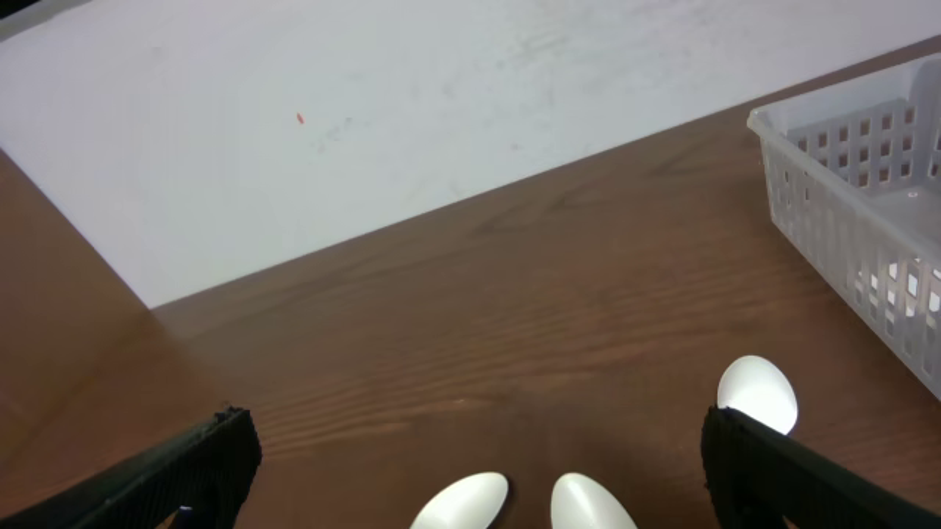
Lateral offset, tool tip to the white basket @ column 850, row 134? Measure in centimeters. 26.3 cm to the right
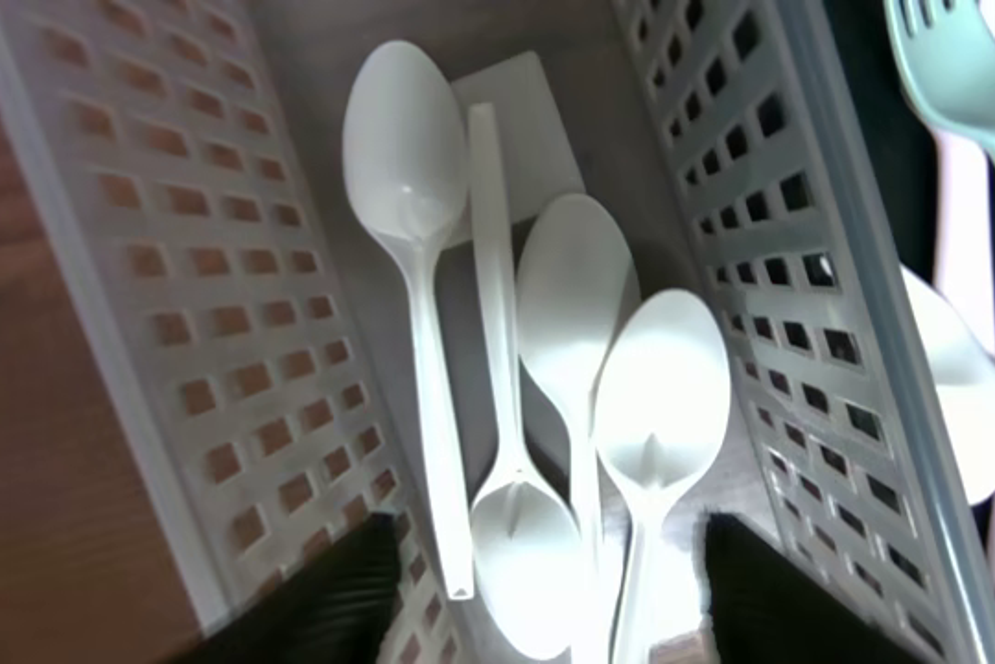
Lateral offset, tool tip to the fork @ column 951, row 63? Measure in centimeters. 10.5 cm to the right
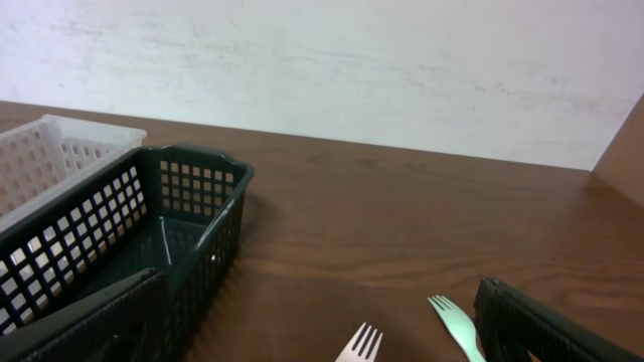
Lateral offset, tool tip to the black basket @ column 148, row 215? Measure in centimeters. 18.9 cm to the left
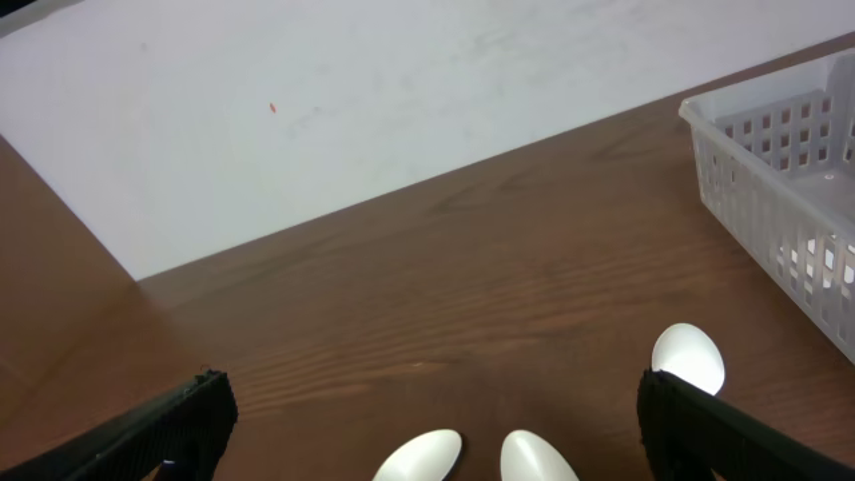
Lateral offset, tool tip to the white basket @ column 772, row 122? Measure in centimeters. 26.4 cm to the right
